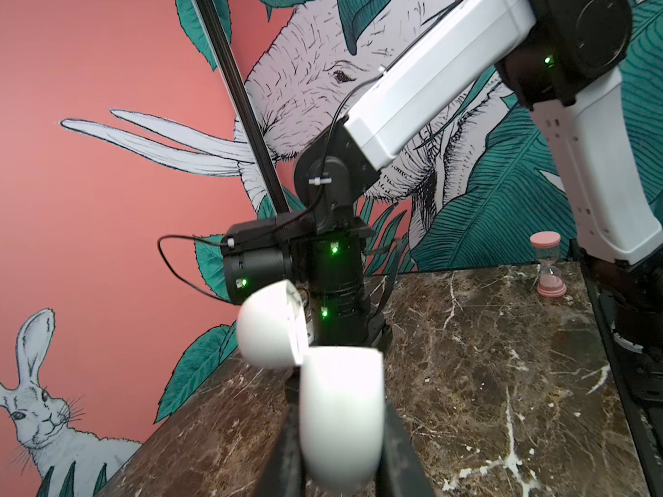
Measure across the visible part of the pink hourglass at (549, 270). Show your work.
Physical size ≈ 11.2 cm
Edges: (544, 231), (553, 297)
Size in the image = √((553 - 544)² + (297 - 231)²) = 67 px
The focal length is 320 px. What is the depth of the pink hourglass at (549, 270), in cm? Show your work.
Depth = focal length · physical size / size in the image = 320 · 11.2 / 67 = 53.5 cm
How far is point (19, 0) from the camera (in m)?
0.550
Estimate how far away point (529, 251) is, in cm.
73.5
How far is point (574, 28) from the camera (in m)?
0.251
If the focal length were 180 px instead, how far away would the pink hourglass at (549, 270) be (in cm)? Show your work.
Depth = focal length · physical size / size in the image = 180 · 11.2 / 67 = 30.1 cm
